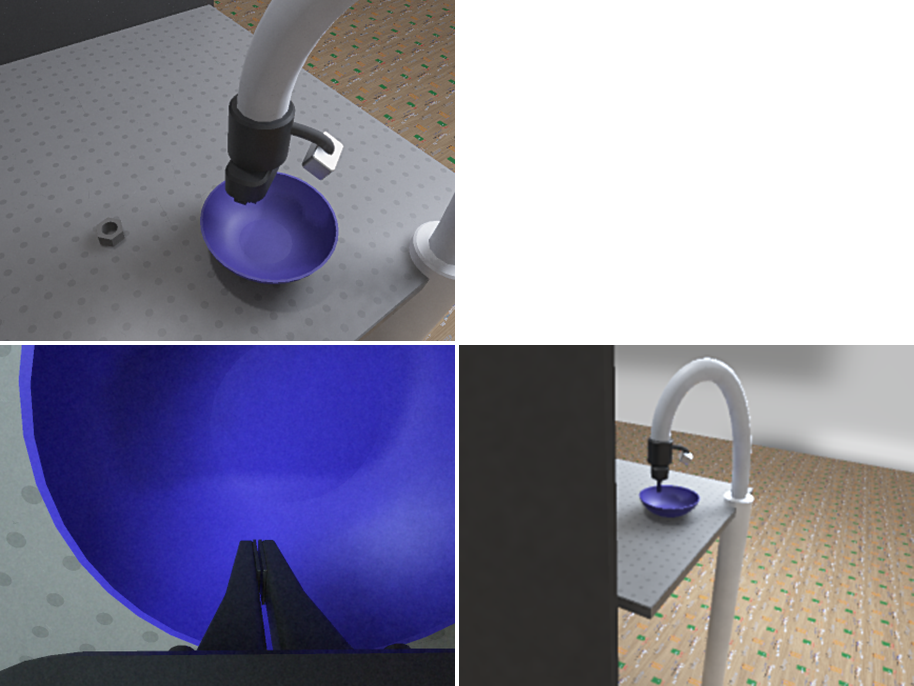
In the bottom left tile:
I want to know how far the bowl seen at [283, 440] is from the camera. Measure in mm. 138 mm.
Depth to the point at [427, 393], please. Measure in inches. 4.9 in.
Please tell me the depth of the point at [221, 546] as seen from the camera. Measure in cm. 15.1 cm.
